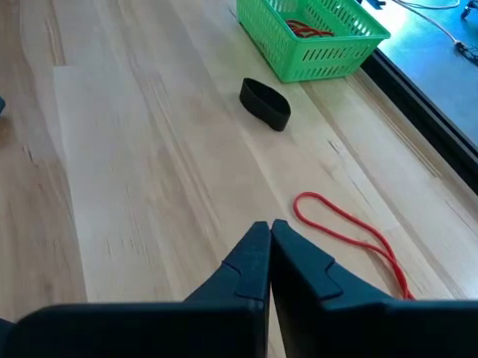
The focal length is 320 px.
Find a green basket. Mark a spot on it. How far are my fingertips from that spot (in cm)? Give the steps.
Where the fingertips would meet: pixel (273, 234), depth ≈ 10.9 cm
Green basket: pixel (314, 58), depth ≈ 30.0 cm
Forward = object depth − fingertip depth = 30.0 − 10.9 = 19.1 cm
Right of the fingertips ≈ 5.7 cm
Down from the fingertips ≈ -13.1 cm
Straight-line distance = √(forward² + right² + down²) = √(19.1² + 5.7² + (-13.1)²) = 23.9 cm
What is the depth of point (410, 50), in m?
2.32
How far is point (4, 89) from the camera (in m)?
0.25
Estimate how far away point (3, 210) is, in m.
0.19
